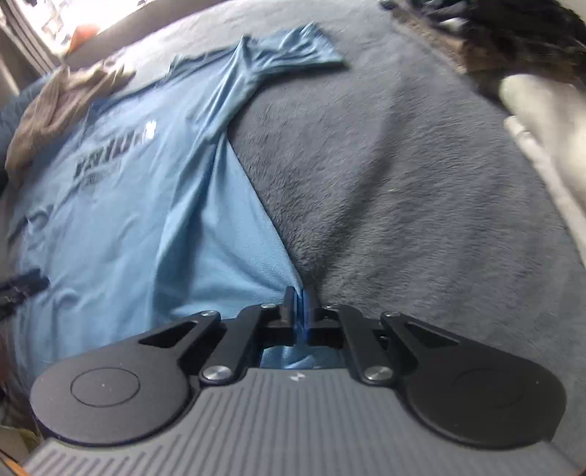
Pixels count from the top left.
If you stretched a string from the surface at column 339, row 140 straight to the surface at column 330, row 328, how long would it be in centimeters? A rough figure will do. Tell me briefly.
approx 20 centimetres
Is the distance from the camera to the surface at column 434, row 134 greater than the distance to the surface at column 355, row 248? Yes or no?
yes
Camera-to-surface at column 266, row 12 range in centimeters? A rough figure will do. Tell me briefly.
Approximately 52 centimetres.
